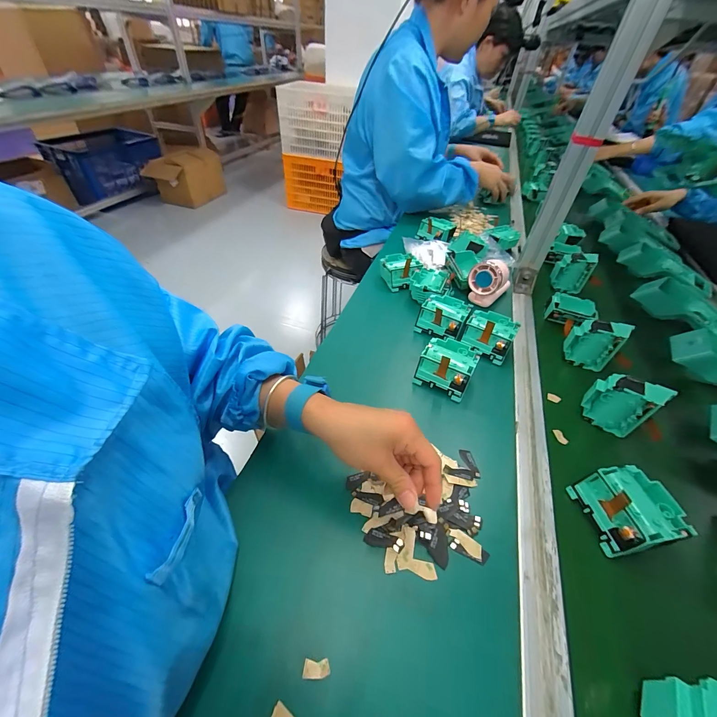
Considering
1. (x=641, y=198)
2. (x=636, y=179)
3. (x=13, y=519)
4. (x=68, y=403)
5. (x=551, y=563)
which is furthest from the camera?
(x=636, y=179)

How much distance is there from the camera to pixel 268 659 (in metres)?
0.26

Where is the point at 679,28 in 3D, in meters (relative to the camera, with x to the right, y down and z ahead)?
(0.428, -0.440, 0.435)

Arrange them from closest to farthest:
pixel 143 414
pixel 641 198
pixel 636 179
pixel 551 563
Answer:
pixel 143 414 → pixel 551 563 → pixel 641 198 → pixel 636 179

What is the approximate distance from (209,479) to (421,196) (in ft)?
2.71

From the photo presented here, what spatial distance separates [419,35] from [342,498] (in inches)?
40.02

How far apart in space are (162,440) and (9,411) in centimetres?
8.1

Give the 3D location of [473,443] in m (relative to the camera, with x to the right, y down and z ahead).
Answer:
(0.149, 0.111, 0.424)

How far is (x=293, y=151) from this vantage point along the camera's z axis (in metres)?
2.40

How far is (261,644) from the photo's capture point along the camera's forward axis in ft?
0.86

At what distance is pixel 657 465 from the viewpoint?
410 mm

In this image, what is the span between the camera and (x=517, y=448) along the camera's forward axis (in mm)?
404

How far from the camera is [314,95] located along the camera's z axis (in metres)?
2.18

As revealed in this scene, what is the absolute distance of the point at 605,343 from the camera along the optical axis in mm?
494

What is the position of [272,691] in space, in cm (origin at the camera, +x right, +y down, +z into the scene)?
(-6.4, 24.8, 24.3)

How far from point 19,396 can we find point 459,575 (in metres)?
0.35

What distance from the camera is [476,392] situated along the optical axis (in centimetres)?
48.7

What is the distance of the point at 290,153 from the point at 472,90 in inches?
54.75

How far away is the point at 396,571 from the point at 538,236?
647mm

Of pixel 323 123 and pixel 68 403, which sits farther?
pixel 323 123

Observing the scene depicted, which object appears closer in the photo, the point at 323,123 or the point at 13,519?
the point at 13,519

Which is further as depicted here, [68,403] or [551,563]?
[551,563]

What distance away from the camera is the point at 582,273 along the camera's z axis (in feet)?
2.17
